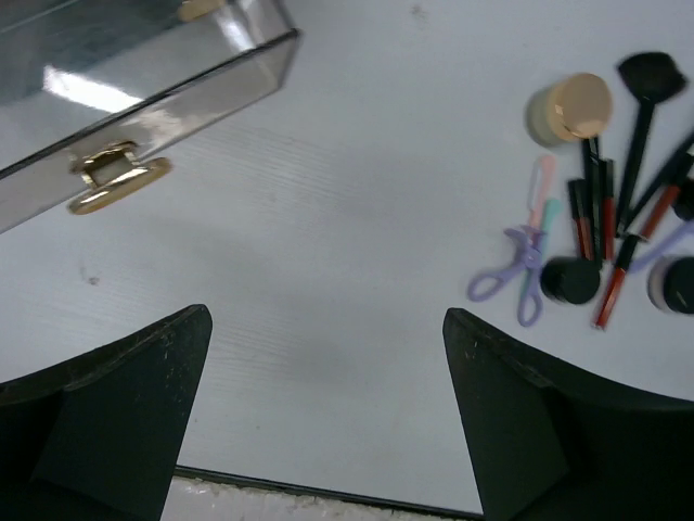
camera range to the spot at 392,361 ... 39.3 centimeters
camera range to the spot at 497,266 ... 40.8 centimeters
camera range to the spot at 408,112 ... 37.6 centimeters
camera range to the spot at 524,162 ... 40.4 centimeters
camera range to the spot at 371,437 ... 39.6 centimeters
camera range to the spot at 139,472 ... 10.0 centimeters
